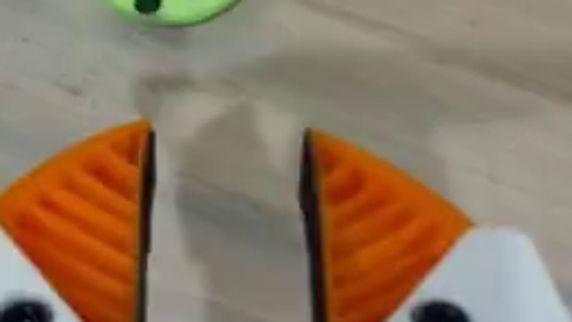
Query: Which sits in front relative to the camera, the spot at pixel x=336, y=215 or the spot at pixel x=244, y=126?
Result: spot at pixel x=336, y=215
Query: Which sits in front relative to the camera, the spot at pixel x=394, y=195 or the spot at pixel x=548, y=128?
Result: spot at pixel x=394, y=195
Query: Which sits in front relative to the camera, the spot at pixel x=166, y=97 or the spot at pixel x=380, y=280?
Result: spot at pixel x=380, y=280
Query: From this vantage point, how far off is the spot at pixel x=385, y=23 in centimeters? Leave out the unit.
Result: 39.3
Query: What is the true 3D distance from the spot at pixel x=244, y=126 to the spot at pixel x=380, y=280 in centimeters? Leave out the unit.
Result: 24.5
Query: The spot at pixel x=548, y=128 to the spot at pixel x=166, y=97, how far in centimeters? Leave out the unit.
Result: 18.4
